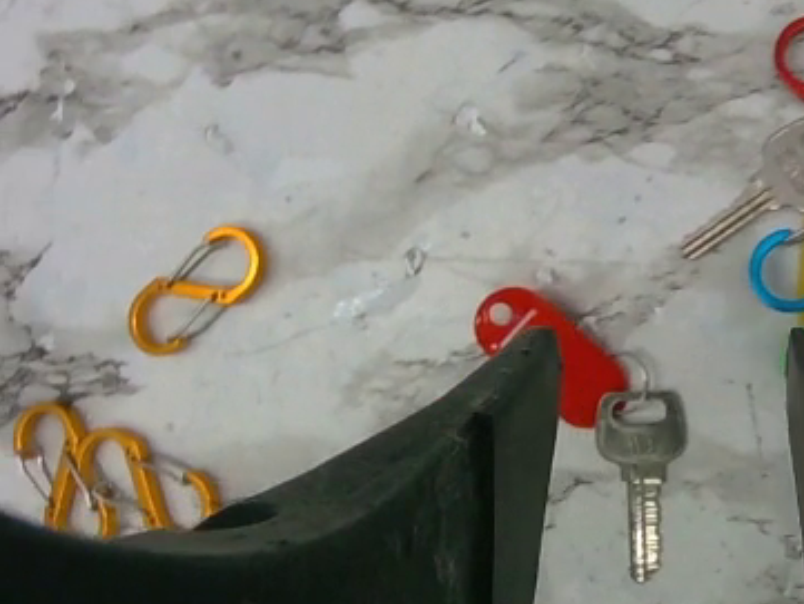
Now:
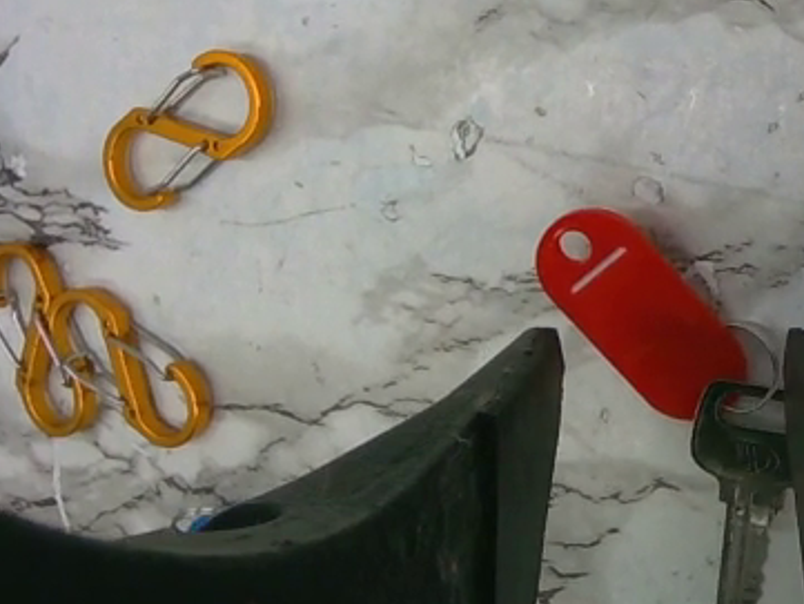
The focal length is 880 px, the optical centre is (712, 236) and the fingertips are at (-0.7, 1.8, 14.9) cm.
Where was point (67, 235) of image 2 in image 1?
[91, 390]
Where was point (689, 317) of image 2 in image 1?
[584, 354]
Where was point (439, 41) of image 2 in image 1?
[390, 198]
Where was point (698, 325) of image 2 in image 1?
[591, 358]
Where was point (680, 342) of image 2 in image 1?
[579, 372]
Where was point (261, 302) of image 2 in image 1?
[260, 410]
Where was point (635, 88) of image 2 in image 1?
[529, 208]
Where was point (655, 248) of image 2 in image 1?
[556, 310]
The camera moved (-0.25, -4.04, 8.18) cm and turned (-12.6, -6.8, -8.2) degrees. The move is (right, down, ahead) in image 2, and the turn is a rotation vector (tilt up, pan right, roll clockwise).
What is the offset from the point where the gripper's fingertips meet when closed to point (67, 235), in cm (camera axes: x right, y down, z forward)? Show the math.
In image 1: (91, 390)
Lens distortion: small
Without the rotation = (91, 390) rotated by (12.6, 6.8, 8.2) degrees = (237, 115)
Shift in x = 237 - 67 = 170 px
Pixels from centre = 237 - 712 = -475 px
Depth = (focal length * move right - pixels from centre * move ahead) / shift = (880 * (-0.25) - (-475) * 8.18) / 170 = (-220 - (-3885.5)) / 170 = 3665.5 / 170 = 21.6 cm
Right of the camera ≈ -16.1 cm
Down from the camera ≈ 0.0 cm
Offset = (right, down, depth) - fingertips = (-16.1, 0.0, 21.6) - (-0.7, 1.8, 14.9) = (-15.4, -1.8, 6.7) cm
If I closed now, would that point be between the fingertips? no
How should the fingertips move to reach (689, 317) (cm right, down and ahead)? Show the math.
In image 1: (584, 354)
Lens distortion: small
Without the rotation = (584, 354) rotated by (12.6, 6.8, 8.2) degrees = (688, 148)
Shift in y = 148 - 317 = -169 px
Pixels from centre = 148 - 236 = -88 px
Depth = (focal length * move down - pixels from centre * move ahead) / shift = (880 * (-4.04) - (-88) * 8.18) / (-169) = (-3555.2 - (-719.84)) / (-169) = -2835.36 / (-169) = 16.8 cm
Right of the camera = (x - centre x) * depth / focal length = (689 - 712) * 16.8 / 880 = -0.4 cm
Down from the camera = (y - centre y) * depth / focal length = (317 - 236) * 16.8 / 880 = 1.5 cm
Offset = (right, down, depth) - fingertips = (-0.4, 1.5, 16.8) - (-0.7, 1.8, 14.9) = (0.3, -0.3, 1.9) cm
If I closed now, would that point be between the fingertips? maybe
